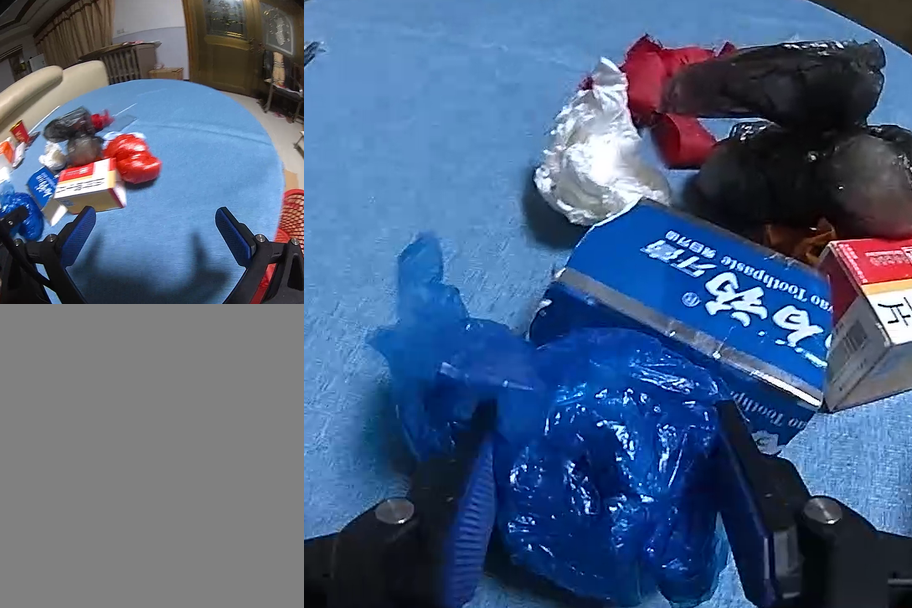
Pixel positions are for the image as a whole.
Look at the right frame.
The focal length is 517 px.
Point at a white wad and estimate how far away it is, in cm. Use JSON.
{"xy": [595, 161], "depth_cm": 21.7}
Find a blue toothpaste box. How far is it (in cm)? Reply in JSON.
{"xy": [688, 311], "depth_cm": 15.9}
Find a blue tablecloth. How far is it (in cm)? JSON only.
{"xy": [403, 111], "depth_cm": 29.5}
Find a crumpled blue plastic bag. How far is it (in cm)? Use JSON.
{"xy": [604, 479], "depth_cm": 10.3}
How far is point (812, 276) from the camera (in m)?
0.177
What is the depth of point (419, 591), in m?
0.061
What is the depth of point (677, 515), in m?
0.103
